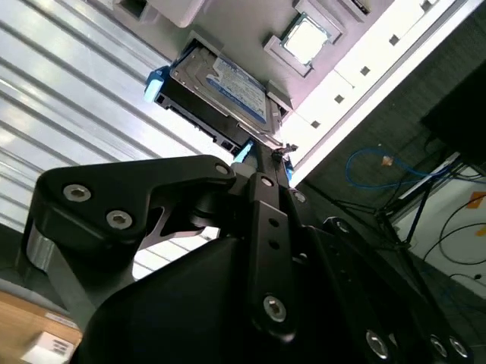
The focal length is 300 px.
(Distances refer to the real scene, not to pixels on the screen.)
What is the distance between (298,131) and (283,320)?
325 millimetres

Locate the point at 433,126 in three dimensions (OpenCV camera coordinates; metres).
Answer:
(0.765, -0.213, 1.186)

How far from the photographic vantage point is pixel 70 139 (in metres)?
0.386

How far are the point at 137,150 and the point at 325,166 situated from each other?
42.13 inches

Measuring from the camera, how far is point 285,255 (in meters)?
0.083

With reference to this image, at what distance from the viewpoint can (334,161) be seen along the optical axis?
4.322 ft

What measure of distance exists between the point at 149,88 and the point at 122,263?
137mm

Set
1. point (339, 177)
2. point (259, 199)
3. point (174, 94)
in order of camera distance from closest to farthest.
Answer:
point (259, 199)
point (174, 94)
point (339, 177)

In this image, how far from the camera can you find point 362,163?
1317 mm

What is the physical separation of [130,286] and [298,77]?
309 mm

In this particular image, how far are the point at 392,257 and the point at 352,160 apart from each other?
24.40 inches

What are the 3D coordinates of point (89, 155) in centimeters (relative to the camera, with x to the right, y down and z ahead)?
(-20.3, -3.3, 39.8)

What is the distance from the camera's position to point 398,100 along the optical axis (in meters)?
1.164

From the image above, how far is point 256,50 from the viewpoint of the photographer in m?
0.314

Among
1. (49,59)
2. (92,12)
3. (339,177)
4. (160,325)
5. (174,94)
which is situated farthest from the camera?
(339,177)

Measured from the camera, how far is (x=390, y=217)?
1356 millimetres

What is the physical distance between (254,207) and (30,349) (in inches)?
37.06

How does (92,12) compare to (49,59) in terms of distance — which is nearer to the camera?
(92,12)

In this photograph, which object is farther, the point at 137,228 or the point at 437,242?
the point at 437,242

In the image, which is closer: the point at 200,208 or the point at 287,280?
the point at 287,280

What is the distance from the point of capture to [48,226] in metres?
0.070

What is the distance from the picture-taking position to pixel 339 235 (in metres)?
0.109

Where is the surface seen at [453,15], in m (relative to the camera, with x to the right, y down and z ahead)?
(0.212, -0.166, 0.299)
